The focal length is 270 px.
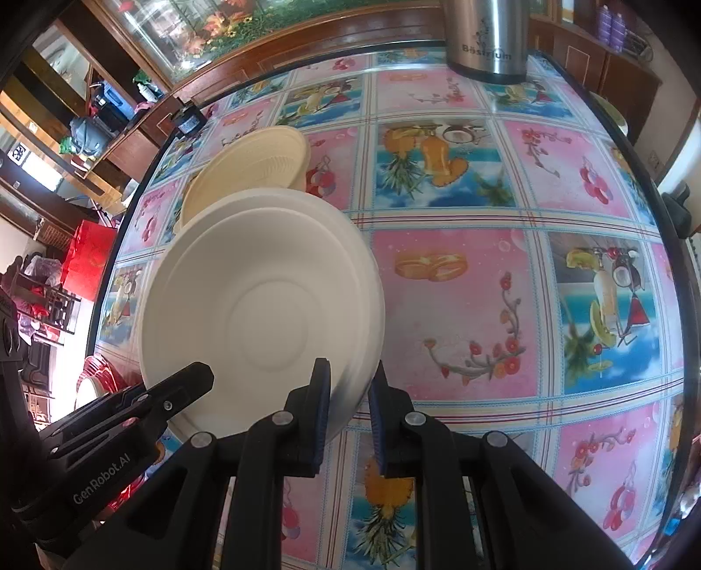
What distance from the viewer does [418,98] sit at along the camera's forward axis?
0.252m

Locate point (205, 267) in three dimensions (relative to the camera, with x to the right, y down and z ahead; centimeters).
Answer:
(-9.3, -1.9, 16.0)

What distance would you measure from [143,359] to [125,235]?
38.4 cm

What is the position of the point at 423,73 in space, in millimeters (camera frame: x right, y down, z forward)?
(105, -312, 271)

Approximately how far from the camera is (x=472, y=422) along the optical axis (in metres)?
0.146

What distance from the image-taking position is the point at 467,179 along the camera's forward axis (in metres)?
0.201

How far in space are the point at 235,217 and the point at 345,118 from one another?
0.698 feet

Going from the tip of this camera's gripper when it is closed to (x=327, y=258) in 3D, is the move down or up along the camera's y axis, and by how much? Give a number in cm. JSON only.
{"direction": "up", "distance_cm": 5.7}

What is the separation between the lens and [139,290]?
0.924 ft

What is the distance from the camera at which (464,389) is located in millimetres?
155

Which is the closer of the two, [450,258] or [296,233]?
[296,233]

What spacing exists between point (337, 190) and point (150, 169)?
0.463m

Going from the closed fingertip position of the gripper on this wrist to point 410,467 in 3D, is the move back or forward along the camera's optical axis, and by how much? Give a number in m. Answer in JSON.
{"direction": "back", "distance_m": 0.064}

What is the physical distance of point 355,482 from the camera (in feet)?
0.499

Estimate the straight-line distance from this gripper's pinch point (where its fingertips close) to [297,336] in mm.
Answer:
47

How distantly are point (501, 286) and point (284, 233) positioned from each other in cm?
14.8

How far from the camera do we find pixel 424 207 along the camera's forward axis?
20.3 cm

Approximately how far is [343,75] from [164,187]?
1.119 ft

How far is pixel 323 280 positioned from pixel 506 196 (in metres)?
0.167

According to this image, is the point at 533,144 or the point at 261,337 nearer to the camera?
the point at 261,337

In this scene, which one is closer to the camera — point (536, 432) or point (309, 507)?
point (536, 432)

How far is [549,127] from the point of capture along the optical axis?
0.194 m

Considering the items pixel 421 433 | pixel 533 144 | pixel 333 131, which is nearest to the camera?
pixel 421 433

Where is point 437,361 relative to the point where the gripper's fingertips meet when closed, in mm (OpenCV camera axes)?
(57, 6, 36)

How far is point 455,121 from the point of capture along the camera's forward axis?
0.743 ft

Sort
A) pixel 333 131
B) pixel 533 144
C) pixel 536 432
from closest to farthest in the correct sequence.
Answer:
pixel 536 432, pixel 533 144, pixel 333 131

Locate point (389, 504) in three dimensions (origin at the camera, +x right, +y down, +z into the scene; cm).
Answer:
(2.8, 13.9, 14.0)
